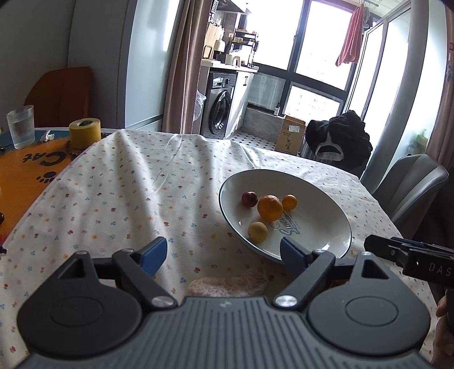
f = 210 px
Judged by actual dimensions rather than image size, the smaller of the small orange fruit at pixel (270, 209) and the small pale yellow fruit at pixel (257, 231) is the small pale yellow fruit.
In camera directions, the small pale yellow fruit at pixel (257, 231) must be moved to the small orange fruit at pixel (270, 209) by 0.022m right, 0.024m up and 0.028m forward.
The displacement taking the white plate at pixel (317, 223) to the small orange fruit at pixel (270, 209), expressed in the camera's left/right, up/down and forward/back, is 0.088m left, 0.028m up and 0.031m back.
